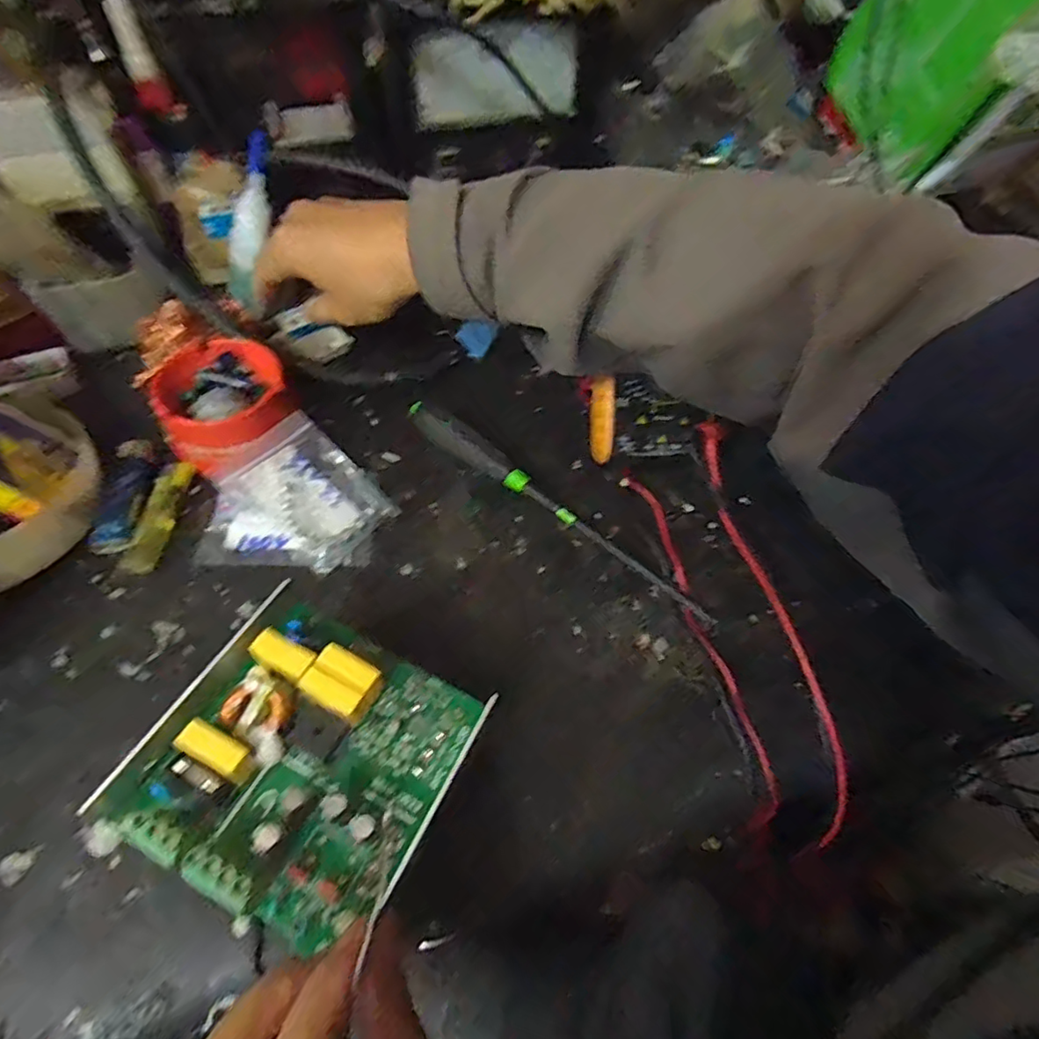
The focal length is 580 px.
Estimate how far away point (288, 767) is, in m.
0.220
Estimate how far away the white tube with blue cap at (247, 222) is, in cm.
41.6
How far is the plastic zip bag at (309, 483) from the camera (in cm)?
35.8
